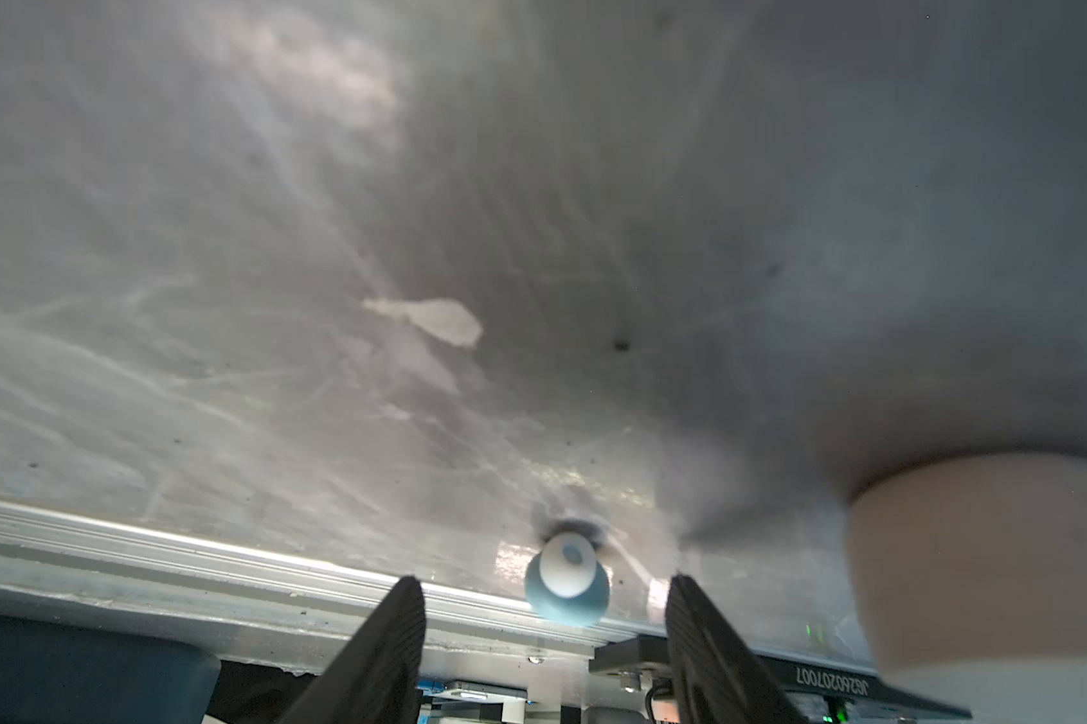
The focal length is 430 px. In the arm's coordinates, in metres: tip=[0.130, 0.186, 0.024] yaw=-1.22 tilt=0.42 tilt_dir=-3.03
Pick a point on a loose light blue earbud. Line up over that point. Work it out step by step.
Loose light blue earbud: pixel (567, 583)
Where the gripper would land: (541, 587)
Offset right in the picture ≈ 0.005 m
Offset up in the picture ≈ 0.002 m
Picture right, in the arm's axes = (cos(yaw), sin(yaw)) = (cos(-1.22), sin(-1.22)) = (0.344, -0.939)
Picture up, in the arm's axes = (-sin(yaw), cos(yaw)) = (0.939, 0.344)
Move = offset right × picture right + offset up × picture up = 0.005 × (0.344, -0.939) + 0.002 × (0.939, 0.344) = (0.004, -0.004) m
Target = tip + move = (0.130, 0.186) + (0.004, -0.004) = (0.134, 0.182) m
Length of the move = √(0.004² + (-0.004)²) = 0.006 m
Lined up already (within 0.02 m)? 0.006 < 0.02, so yes
